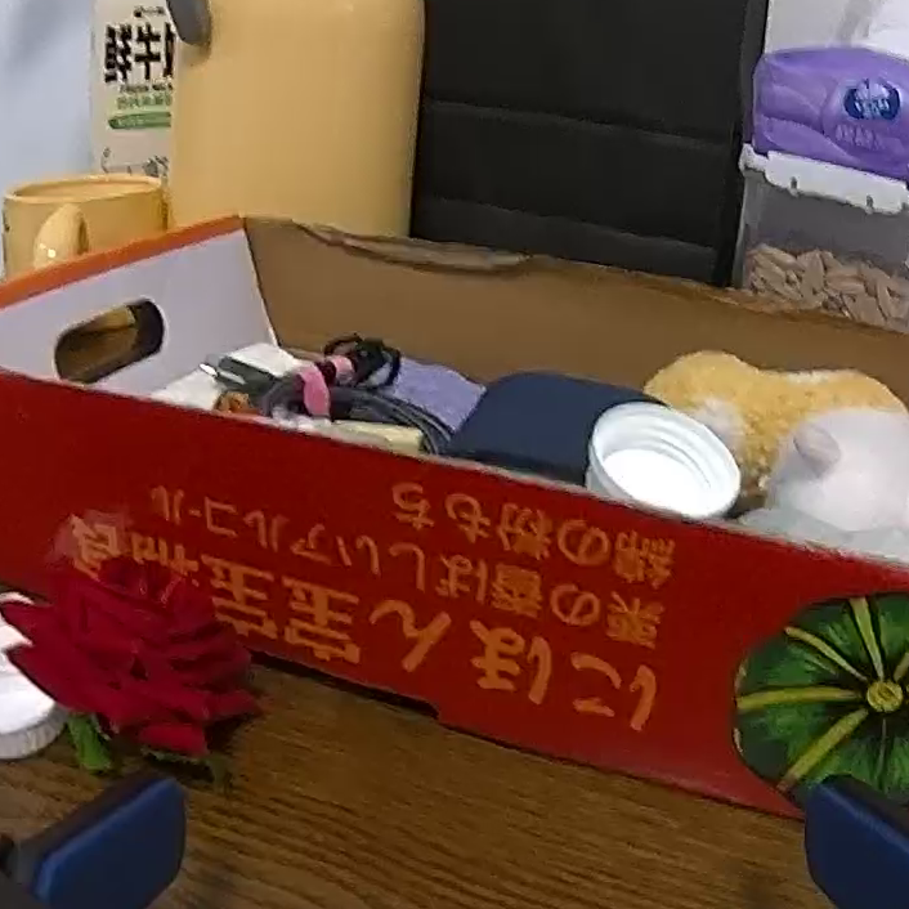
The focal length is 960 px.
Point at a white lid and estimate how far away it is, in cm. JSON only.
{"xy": [649, 453], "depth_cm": 25.1}
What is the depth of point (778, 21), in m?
0.543
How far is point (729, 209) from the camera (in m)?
0.516
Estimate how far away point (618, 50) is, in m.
0.495
